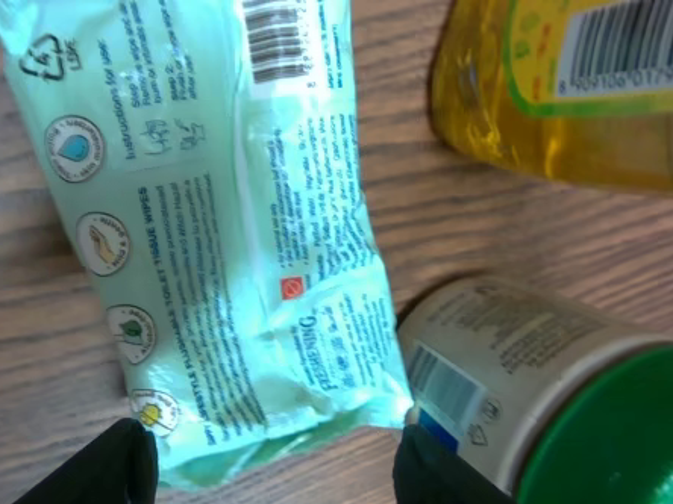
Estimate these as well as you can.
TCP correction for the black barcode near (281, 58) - right: 0 cm, up: 7 cm
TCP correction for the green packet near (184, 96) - left: 2 cm, up: 6 cm
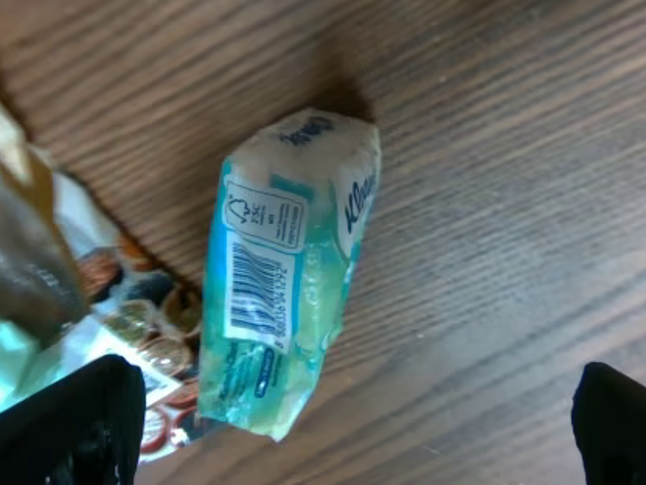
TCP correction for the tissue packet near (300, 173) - left: 1 cm, up: 3 cm
